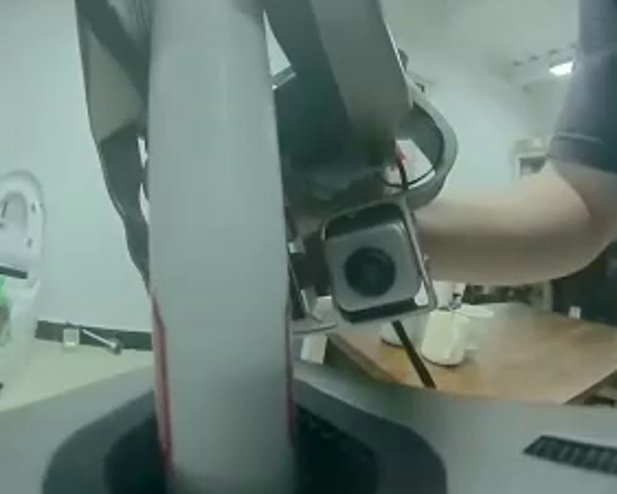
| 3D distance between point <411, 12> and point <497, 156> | 1.738 meters |
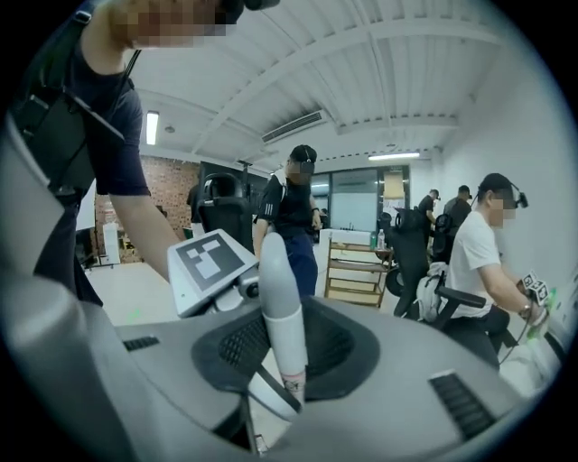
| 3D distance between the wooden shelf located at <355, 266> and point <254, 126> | 3.235 meters |
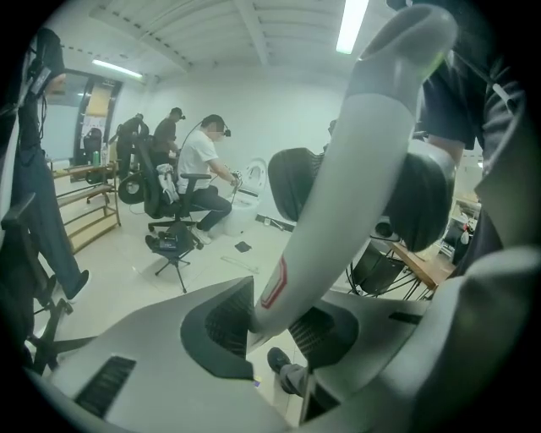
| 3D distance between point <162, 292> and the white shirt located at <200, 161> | 1.052 meters |
